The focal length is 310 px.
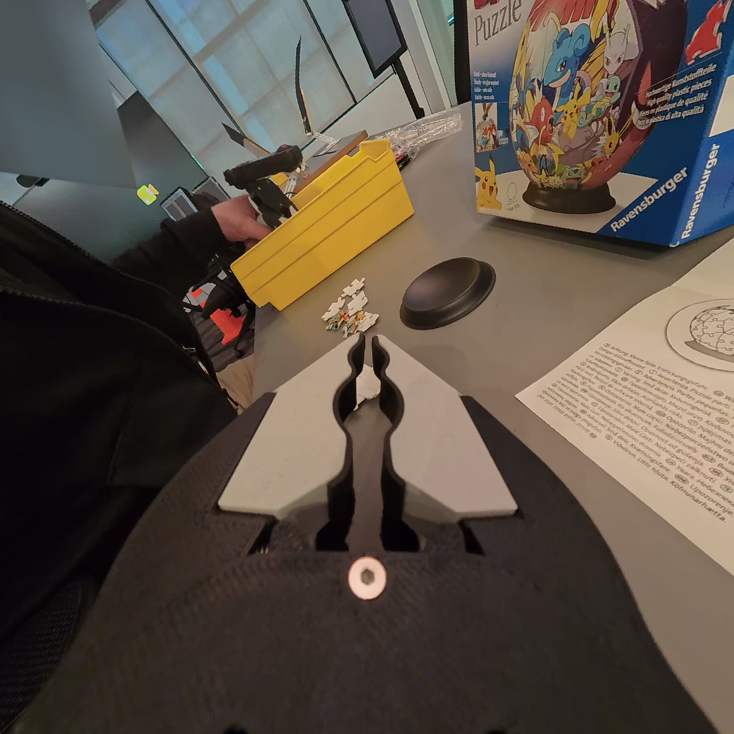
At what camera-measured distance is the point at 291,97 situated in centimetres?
400.2

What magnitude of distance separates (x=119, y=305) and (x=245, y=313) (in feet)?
8.594

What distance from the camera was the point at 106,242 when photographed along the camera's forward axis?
3041 millimetres

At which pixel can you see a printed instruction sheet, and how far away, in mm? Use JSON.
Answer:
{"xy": [635, 397], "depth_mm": 144}

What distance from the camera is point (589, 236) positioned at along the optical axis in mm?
232

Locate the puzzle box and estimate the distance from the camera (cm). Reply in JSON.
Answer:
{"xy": [595, 119], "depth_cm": 18.2}

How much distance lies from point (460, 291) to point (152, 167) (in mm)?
3935

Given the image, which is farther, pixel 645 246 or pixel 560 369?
pixel 645 246

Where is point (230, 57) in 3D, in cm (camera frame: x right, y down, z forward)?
(-163.3, -369.3, 367.9)

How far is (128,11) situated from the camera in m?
3.293

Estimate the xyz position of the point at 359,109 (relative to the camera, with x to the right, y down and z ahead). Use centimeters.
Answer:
(-10.6, -348.0, 415.6)

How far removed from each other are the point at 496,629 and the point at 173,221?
0.631 meters

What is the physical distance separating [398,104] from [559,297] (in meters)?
5.316

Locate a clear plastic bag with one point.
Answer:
[429, 127]

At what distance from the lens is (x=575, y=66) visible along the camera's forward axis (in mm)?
182

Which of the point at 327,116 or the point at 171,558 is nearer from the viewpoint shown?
the point at 171,558

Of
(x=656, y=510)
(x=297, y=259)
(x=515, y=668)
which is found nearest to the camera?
(x=515, y=668)

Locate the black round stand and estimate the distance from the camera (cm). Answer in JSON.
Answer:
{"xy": [449, 294], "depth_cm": 26.1}

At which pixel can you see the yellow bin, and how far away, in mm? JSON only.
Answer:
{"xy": [325, 226], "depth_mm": 451}

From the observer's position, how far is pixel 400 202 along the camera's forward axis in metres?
0.455

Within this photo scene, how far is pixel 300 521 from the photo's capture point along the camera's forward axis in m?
0.067

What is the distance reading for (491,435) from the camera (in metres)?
0.081
